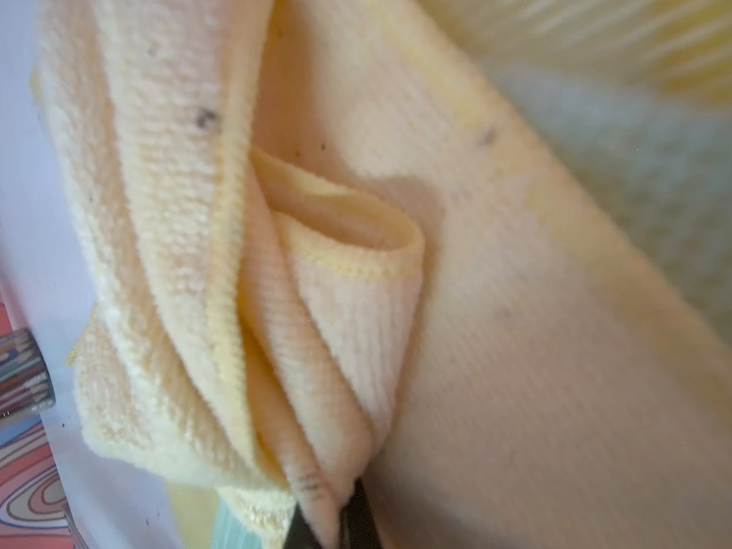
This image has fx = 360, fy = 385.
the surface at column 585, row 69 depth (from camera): 2 inches
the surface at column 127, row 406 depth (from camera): 3 inches
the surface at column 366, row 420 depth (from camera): 3 inches
